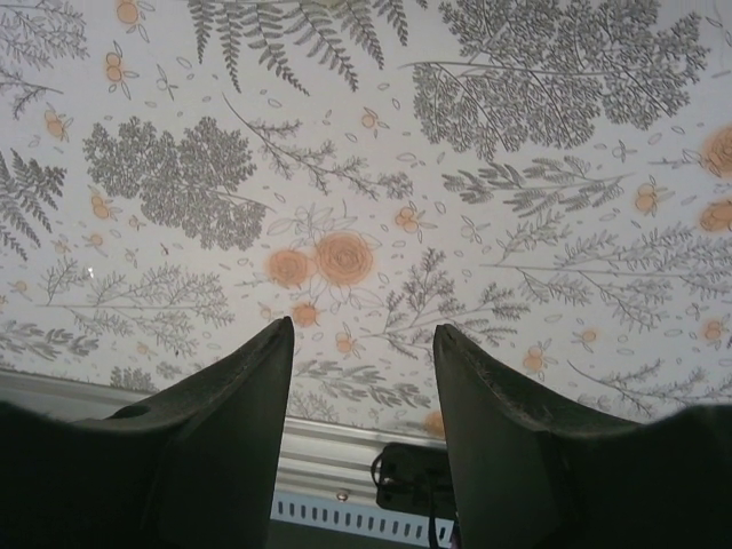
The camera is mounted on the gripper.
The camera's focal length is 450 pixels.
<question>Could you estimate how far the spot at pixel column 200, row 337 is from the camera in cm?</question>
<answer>35.7</answer>
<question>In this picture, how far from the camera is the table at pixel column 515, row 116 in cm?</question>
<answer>26.2</answer>
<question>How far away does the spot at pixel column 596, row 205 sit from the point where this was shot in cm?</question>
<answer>27.6</answer>
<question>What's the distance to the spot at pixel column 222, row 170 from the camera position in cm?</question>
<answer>29.8</answer>
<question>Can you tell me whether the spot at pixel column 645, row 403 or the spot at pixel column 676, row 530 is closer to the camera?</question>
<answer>spot at pixel column 676, row 530</answer>
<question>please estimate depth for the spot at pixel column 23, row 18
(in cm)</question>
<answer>27.4</answer>
